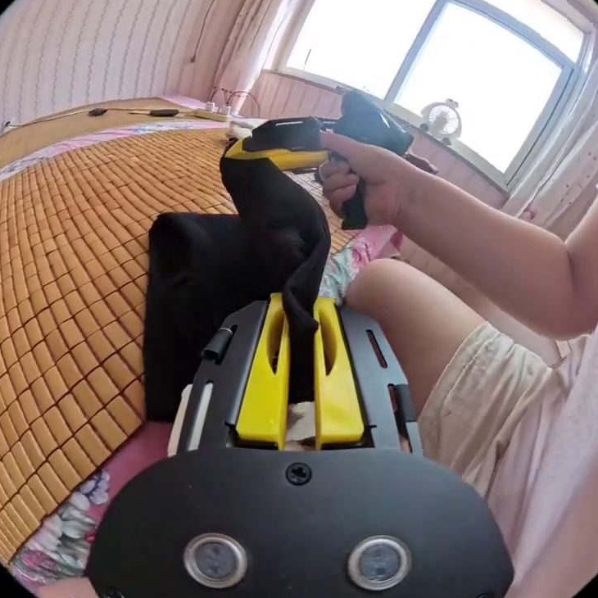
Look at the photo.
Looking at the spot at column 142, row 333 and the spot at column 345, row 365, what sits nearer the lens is the spot at column 345, row 365.
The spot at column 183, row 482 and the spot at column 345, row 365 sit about 64mm from each other.
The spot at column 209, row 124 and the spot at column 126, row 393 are 1110mm apart.
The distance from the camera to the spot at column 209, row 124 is 816mm.
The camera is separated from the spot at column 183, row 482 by 42mm.
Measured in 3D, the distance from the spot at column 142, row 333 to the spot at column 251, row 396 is 212mm.
